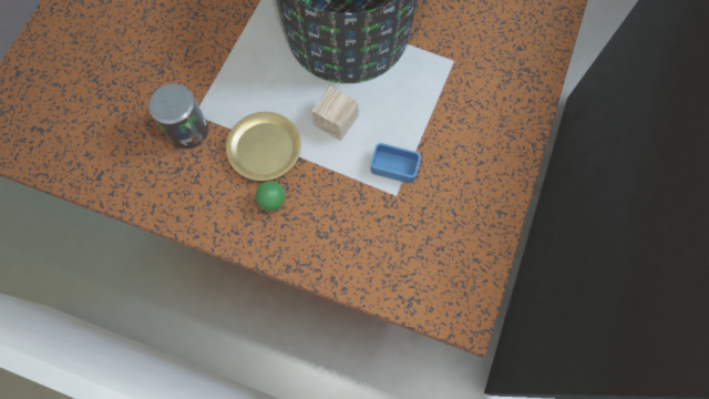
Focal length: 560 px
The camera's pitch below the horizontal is 71°.
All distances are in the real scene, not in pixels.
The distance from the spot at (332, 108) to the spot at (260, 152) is 15.2 cm.
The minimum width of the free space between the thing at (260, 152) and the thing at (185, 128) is 4.0 cm.
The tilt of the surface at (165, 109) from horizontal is 0°.
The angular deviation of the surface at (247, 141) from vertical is 90°.
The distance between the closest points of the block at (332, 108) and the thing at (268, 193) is 13.3 cm.
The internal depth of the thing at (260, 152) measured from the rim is 1.2 cm.
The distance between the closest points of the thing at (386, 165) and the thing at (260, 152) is 12.6 cm.
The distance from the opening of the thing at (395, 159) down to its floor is 2.7 cm.
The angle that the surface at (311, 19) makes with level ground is 90°.
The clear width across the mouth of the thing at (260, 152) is 12.6 cm.
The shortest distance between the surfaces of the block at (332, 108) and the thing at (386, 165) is 6.3 cm.
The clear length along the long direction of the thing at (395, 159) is 7.4 cm.
